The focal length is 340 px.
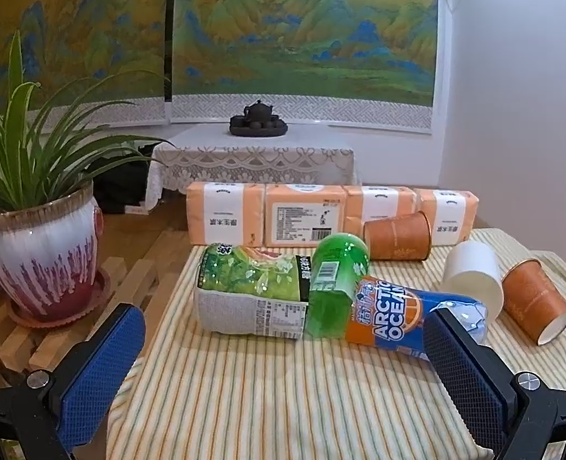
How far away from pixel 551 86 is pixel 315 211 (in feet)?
3.736

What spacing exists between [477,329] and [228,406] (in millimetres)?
213

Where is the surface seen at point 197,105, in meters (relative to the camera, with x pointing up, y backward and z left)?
(0.665, -1.696, 0.465)

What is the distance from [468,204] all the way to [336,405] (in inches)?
15.22

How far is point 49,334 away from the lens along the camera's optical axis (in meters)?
0.312

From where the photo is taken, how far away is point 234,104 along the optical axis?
67.19 inches

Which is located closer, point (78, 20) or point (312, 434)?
point (312, 434)

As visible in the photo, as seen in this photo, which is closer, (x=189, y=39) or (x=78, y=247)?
(x=78, y=247)

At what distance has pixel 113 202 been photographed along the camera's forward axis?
4.456 feet

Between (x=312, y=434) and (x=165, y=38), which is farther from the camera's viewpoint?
(x=165, y=38)

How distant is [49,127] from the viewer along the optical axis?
5.487ft

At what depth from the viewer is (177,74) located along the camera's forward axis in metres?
1.620

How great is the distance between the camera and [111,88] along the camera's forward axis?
1613mm

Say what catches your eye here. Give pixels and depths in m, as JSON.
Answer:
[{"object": "potted plant", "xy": [38, 250], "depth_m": 0.266}]

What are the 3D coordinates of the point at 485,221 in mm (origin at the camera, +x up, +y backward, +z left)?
(27, -1424, -973)

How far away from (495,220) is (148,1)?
2.090m

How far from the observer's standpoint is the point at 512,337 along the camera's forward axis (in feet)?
0.996

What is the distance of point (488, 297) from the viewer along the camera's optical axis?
0.301 meters
